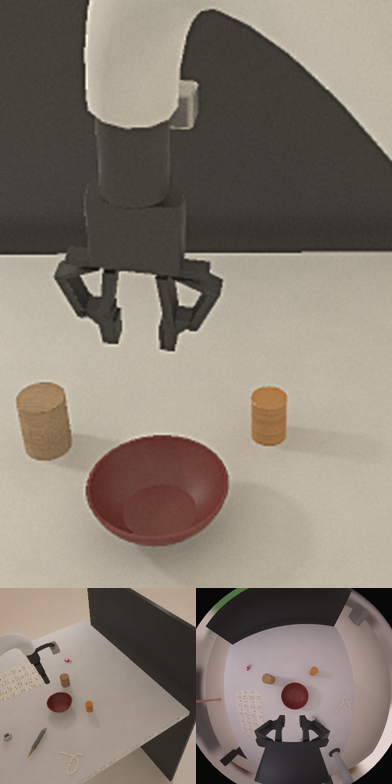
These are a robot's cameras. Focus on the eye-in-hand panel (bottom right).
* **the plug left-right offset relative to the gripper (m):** left by 0.260
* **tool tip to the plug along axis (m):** 0.235
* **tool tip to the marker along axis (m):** 0.158
